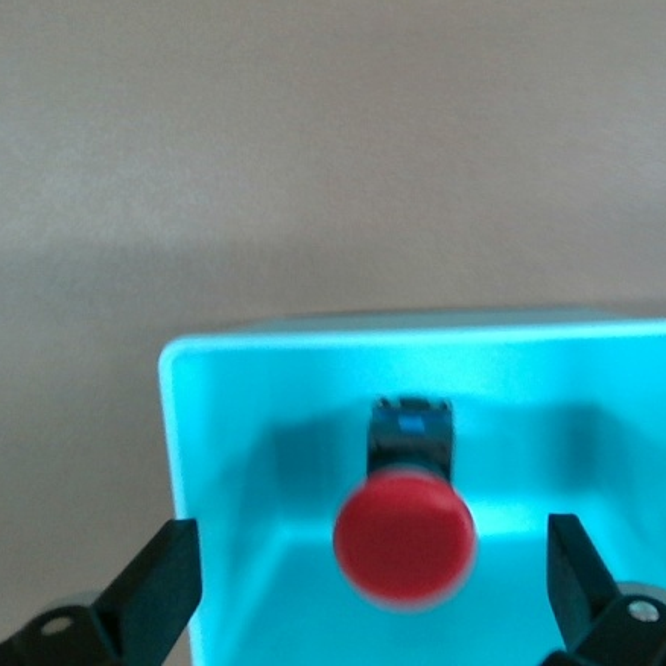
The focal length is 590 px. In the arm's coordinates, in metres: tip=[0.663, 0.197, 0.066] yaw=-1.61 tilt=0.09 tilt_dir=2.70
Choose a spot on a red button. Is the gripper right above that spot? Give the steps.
Red button: pixel (405, 543)
Where the gripper would land: (376, 530)
Error right in the image ≈ 0.009 m
Error up in the image ≈ 0.002 m
Image right, in the arm's axes = (cos(yaw), sin(yaw)) = (cos(-1.61), sin(-1.61)) = (-0.039, -0.999)
Image up, in the arm's axes = (-sin(yaw), cos(yaw)) = (0.999, -0.039)
Move = error right * image right + error up * image up = 0.009 * (-0.039, -0.999) + 0.002 * (0.999, -0.039) = (0.002, -0.009) m
Target = tip + move = (0.663, 0.197) + (0.002, -0.009) = (0.665, 0.188) m
Distance to move = sqrt(0.002^2 + (-0.009)^2) = 0.009 m
Lined up (within 0.02 m)? 0.009 < 0.02, so yes
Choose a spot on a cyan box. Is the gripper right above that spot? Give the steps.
Cyan box: pixel (213, 440)
Where the gripper would land: (376, 530)
Error right in the image ≈ -0.052 m
Error up in the image ≈ 0.019 m
Image right, in the arm's axes = (cos(yaw), sin(yaw)) = (cos(-1.61), sin(-1.61)) = (-0.039, -0.999)
Image up, in the arm's axes = (-sin(yaw), cos(yaw)) = (0.999, -0.039)
Move = error right * image right + error up * image up = -0.052 * (-0.039, -0.999) + 0.019 * (0.999, -0.039) = (0.021, 0.051) m
Target = tip + move = (0.663, 0.197) + (0.021, 0.051) = (0.684, 0.248) m
Distance to move = sqrt(0.021^2 + 0.051^2) = 0.055 m
Lined up (within 0.02 m)? 0.055 >= 0.02, so no
